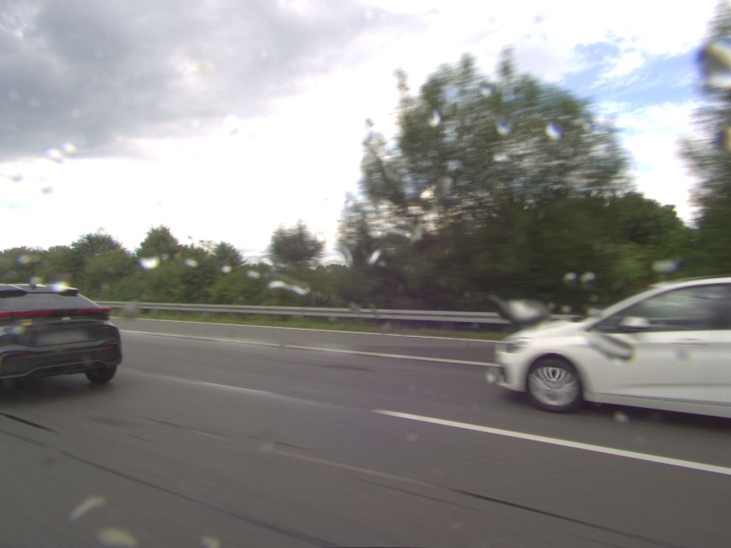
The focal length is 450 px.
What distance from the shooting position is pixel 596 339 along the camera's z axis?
514 cm

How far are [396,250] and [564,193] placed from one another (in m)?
6.82

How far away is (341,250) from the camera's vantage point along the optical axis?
19.1 metres

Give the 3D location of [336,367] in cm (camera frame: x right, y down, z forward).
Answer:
(-54, 170, 840)

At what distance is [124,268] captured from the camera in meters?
52.2

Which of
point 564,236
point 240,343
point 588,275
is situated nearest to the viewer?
point 240,343

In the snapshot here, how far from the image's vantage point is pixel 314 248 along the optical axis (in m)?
24.8

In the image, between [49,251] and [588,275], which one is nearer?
[588,275]

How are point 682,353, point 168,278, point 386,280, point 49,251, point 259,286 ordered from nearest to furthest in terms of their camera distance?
1. point 682,353
2. point 386,280
3. point 259,286
4. point 168,278
5. point 49,251

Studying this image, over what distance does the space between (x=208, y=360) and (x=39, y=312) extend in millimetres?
4433

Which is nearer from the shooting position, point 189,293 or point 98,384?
point 98,384

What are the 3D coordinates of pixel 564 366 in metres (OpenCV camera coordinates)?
(2.35, 1.04, 5.24)

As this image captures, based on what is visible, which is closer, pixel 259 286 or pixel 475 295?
pixel 475 295

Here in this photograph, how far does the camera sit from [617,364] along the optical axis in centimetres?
523

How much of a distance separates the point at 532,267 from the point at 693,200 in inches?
193

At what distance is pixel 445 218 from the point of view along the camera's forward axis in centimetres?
1516

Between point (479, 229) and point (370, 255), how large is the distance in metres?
4.71

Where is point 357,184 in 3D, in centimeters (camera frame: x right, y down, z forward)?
(-32, -332, 1740)

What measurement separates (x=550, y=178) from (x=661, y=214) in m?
29.9

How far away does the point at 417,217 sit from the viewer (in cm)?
1890

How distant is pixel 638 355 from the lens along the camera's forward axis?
480 cm

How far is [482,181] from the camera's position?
15.3 m

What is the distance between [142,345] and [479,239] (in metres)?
11.8
